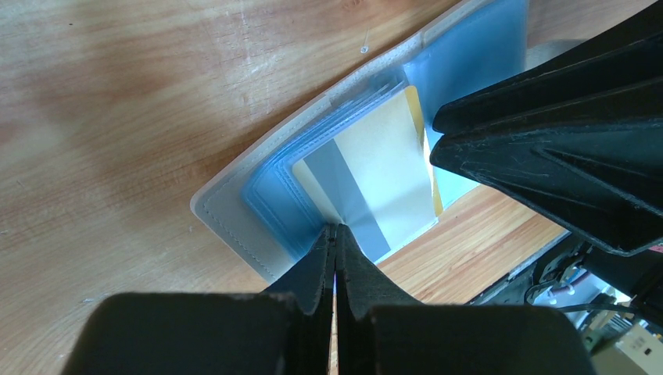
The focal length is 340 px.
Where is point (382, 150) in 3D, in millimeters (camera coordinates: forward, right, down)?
(134, 18, -16)

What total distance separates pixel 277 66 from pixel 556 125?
0.09 m

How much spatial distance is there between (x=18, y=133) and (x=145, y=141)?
1.07 inches

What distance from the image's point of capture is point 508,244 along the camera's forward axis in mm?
292

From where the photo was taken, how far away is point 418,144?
0.14m

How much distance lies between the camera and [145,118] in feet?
0.31

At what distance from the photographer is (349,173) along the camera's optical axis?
133mm

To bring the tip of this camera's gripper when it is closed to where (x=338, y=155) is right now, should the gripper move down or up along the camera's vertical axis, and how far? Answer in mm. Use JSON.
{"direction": "up", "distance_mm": 31}

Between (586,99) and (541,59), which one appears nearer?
(586,99)

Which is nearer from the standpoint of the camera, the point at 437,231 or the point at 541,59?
the point at 541,59

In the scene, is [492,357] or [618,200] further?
[618,200]

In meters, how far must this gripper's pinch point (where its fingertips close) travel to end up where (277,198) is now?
0.04

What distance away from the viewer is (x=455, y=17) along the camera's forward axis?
0.13 metres

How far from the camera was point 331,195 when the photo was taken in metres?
0.14

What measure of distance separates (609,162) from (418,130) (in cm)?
6.5

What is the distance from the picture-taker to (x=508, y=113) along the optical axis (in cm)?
12.9

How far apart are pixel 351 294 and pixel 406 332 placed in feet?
0.15

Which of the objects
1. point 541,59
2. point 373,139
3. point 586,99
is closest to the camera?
point 586,99

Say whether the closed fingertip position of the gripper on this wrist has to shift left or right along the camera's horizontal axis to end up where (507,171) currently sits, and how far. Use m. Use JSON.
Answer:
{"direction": "right", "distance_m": 0.065}

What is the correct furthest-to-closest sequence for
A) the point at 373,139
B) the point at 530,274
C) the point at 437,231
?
the point at 530,274
the point at 437,231
the point at 373,139

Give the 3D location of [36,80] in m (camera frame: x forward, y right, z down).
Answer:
(0.078, -0.070, -0.026)

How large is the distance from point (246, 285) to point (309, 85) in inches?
3.53

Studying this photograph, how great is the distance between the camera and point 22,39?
0.241 feet

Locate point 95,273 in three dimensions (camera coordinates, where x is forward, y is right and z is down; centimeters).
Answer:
(10.9, -7.9, 2.7)

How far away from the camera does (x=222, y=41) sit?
3.72 inches

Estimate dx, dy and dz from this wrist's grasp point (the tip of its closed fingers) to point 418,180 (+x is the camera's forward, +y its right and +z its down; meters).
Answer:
(0.005, 0.038, -0.022)

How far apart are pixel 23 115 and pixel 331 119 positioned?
0.08 meters
